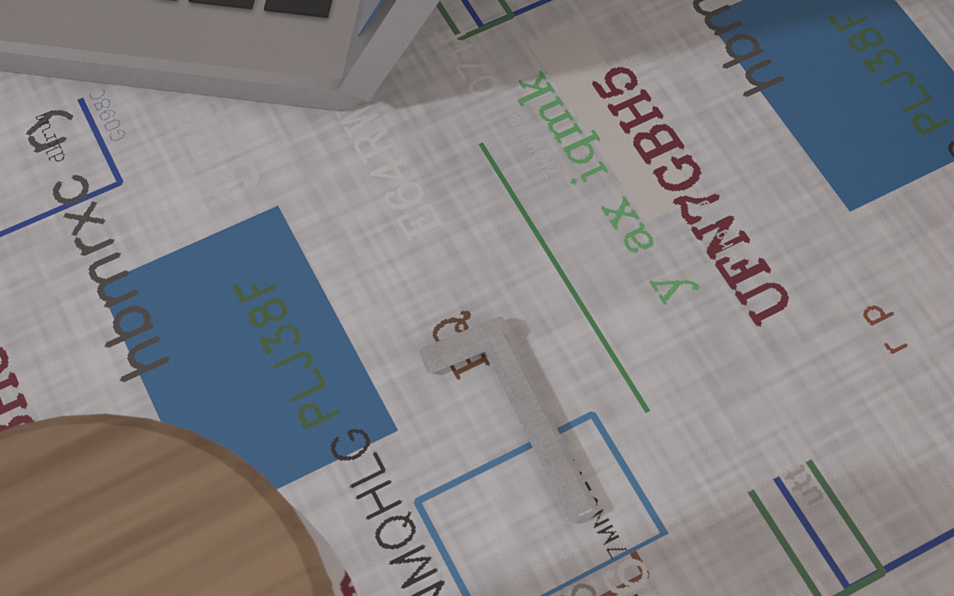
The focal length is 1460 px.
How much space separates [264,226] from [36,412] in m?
0.067

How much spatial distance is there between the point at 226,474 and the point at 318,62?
20.4 centimetres

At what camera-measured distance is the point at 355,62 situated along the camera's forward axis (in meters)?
0.338

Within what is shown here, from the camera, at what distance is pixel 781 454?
317mm

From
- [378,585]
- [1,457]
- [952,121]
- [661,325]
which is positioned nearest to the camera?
[1,457]

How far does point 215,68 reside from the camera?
0.352 metres

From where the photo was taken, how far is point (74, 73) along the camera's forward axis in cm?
36.0

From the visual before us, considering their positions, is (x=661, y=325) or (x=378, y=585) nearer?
(x=378, y=585)

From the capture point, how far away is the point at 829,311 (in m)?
0.332

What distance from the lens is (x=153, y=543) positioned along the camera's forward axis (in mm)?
159

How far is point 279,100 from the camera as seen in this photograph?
357 millimetres

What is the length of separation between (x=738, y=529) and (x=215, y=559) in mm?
174

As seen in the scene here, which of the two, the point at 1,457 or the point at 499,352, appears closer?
the point at 1,457

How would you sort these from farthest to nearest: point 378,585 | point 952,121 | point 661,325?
point 952,121
point 661,325
point 378,585

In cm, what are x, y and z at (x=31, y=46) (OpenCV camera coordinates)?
(-10.8, -6.1, 35.5)

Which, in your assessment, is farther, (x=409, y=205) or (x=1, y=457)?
(x=409, y=205)

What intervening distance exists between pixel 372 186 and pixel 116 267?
6.3 centimetres

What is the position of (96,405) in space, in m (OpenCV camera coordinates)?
(-0.084, 0.024, 0.324)

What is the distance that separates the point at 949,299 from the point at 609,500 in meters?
0.093

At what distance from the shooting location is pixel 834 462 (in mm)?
316

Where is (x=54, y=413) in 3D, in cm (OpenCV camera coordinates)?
(-9.4, 2.5, 32.4)

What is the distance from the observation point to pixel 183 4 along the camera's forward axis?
0.360 meters

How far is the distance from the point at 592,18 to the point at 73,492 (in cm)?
24.1
